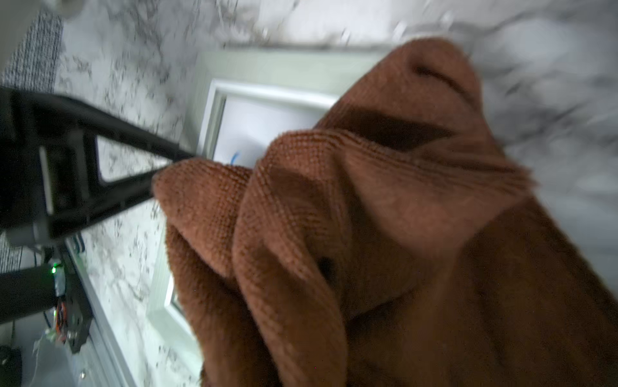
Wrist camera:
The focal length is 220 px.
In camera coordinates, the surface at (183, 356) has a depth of 17.3 centimetres.
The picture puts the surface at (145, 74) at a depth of 21.9 centimetres.
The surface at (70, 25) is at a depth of 34.3 centimetres.
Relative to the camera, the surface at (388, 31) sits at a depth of 10.2 centimetres.
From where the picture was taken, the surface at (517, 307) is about 7.7 centimetres away.
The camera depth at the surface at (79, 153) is 10.7 centimetres.
